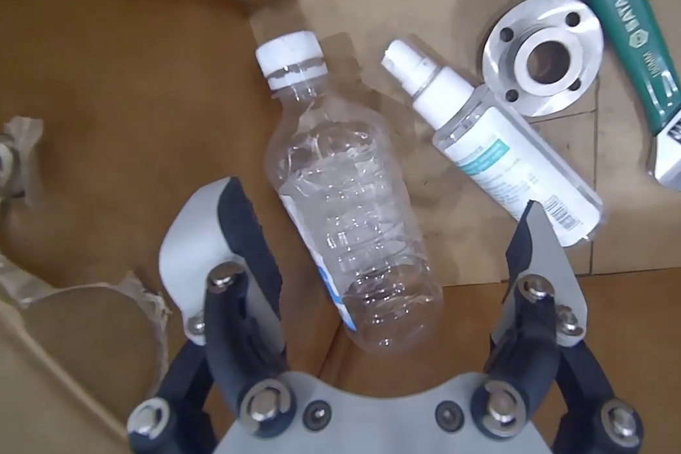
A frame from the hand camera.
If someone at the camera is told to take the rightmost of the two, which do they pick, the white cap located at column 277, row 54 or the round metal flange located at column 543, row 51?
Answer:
the round metal flange
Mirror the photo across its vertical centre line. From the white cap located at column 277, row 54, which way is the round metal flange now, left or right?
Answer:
left
